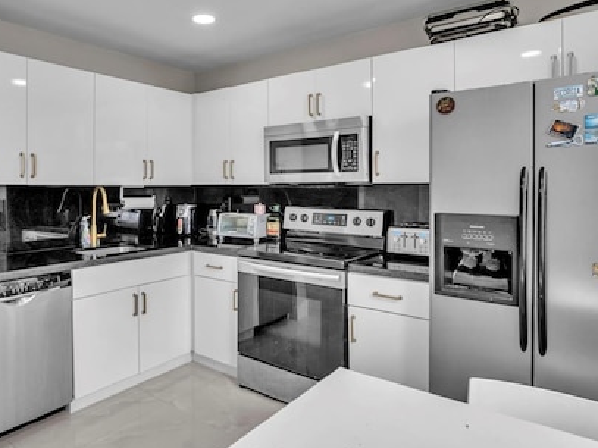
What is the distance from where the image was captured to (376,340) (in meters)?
2.54

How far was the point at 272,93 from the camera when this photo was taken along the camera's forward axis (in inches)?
124

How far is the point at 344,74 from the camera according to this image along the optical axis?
2.87 meters

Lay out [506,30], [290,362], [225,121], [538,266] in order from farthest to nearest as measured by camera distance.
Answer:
1. [225,121]
2. [290,362]
3. [506,30]
4. [538,266]

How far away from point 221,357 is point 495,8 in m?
2.73

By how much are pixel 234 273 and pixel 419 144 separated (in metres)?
1.47

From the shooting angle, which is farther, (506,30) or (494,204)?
(506,30)

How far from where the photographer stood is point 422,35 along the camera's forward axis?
9.52 feet

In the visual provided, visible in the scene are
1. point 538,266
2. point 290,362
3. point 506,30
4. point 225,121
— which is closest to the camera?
point 538,266

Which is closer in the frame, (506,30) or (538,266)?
(538,266)

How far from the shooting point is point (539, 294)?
76.3 inches

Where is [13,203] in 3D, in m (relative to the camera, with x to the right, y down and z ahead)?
(-1.95, -0.14, 2.75)

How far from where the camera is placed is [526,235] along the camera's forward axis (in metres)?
1.94

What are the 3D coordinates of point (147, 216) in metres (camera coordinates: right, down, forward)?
(-1.21, -0.06, 3.34)

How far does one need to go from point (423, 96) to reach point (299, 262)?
1219mm

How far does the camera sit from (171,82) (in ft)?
12.6

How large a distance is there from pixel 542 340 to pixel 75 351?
242 cm

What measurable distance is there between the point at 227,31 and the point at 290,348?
7.18 feet

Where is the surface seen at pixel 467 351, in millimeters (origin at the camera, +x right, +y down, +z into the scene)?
(734, 565, 2115)

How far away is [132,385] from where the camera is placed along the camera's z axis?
9.64 ft

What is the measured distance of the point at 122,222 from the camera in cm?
331

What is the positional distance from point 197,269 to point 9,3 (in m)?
2.12

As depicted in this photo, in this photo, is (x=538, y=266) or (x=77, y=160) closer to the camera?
(x=538, y=266)
